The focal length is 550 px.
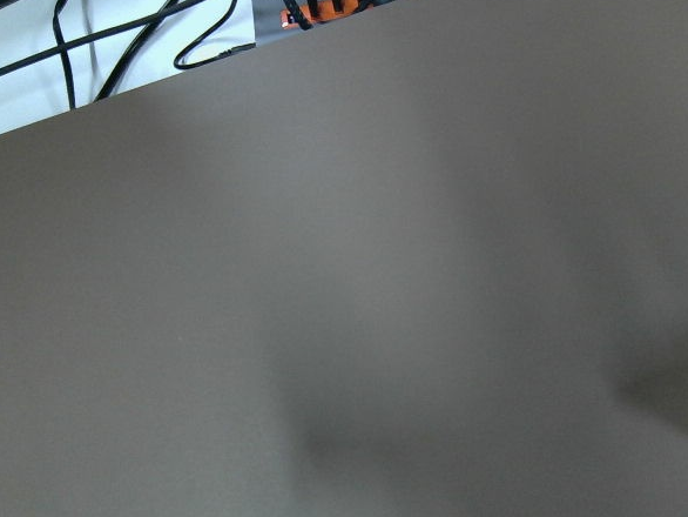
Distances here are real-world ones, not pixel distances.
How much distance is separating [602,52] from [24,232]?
12.03 inches

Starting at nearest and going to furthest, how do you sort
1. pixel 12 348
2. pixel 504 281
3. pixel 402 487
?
pixel 402 487 < pixel 504 281 < pixel 12 348

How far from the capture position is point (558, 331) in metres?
0.23

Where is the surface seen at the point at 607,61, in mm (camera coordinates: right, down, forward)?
(130, -97, 267)

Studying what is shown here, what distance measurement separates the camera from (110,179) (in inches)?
11.20

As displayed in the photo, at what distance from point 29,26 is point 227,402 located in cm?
35.6

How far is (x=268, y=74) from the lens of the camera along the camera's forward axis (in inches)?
11.50

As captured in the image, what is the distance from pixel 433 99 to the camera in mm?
273

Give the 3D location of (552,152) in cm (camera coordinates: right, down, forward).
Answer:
(9.8, -5.0, 25.6)

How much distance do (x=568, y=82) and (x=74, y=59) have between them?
0.34m

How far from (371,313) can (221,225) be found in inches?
3.39

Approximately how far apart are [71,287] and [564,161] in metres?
0.24

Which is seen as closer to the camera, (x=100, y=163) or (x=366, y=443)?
(x=366, y=443)

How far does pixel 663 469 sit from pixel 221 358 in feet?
0.61

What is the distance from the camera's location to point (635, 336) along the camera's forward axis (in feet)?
0.74

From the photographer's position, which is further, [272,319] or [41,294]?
[41,294]

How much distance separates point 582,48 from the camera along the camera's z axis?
0.889ft

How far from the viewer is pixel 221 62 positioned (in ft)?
0.98

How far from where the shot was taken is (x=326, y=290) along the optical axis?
249 millimetres

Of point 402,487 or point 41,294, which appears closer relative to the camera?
point 402,487

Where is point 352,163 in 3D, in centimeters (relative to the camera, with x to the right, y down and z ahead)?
(0.4, -4.6, 26.8)

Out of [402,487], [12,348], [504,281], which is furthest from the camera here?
[12,348]

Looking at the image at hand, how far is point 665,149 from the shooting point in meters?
0.25
